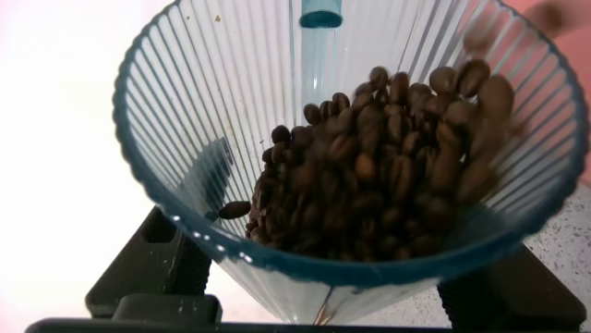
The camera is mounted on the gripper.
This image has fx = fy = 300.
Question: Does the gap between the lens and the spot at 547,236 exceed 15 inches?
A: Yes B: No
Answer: B

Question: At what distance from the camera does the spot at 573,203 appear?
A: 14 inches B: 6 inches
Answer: B

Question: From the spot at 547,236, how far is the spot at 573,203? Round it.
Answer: 1 inch

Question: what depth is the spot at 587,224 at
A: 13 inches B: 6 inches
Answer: B

